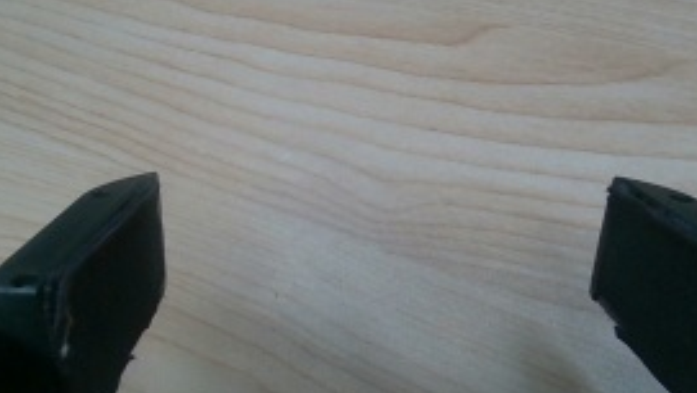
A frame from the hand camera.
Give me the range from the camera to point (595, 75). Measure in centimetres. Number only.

15.6

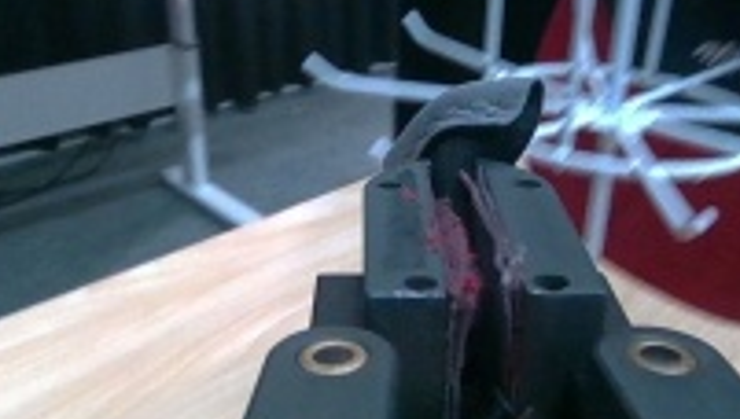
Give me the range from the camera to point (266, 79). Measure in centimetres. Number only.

269.6

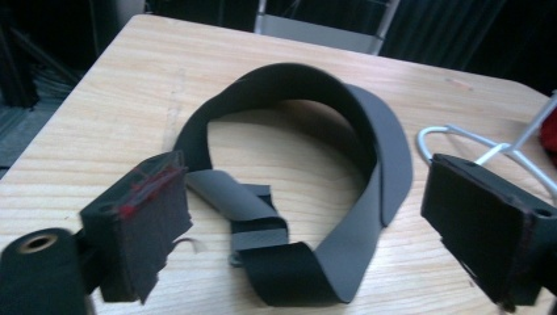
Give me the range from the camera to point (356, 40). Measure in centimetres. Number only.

176.3

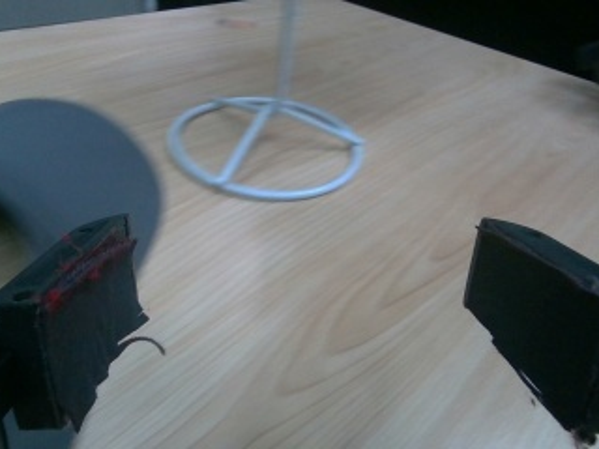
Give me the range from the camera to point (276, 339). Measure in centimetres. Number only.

17.6

